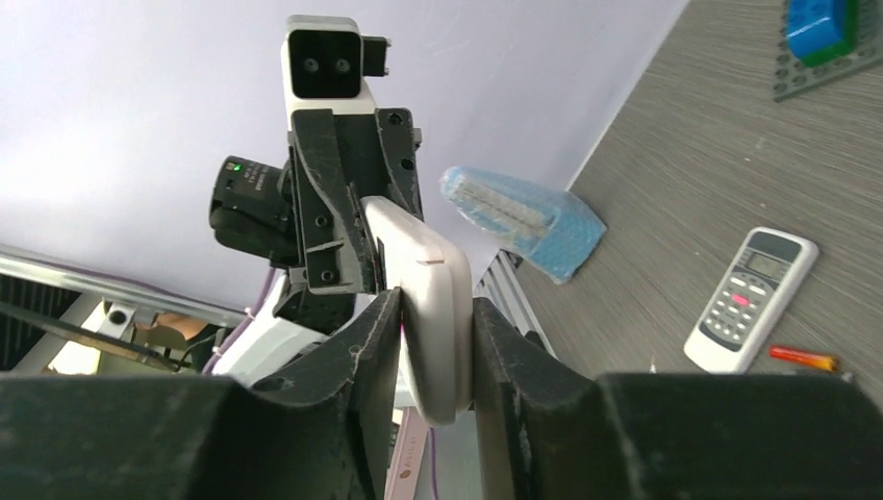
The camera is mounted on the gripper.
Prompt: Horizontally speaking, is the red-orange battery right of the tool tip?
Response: Yes.

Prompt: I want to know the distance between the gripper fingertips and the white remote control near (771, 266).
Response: About 351mm.

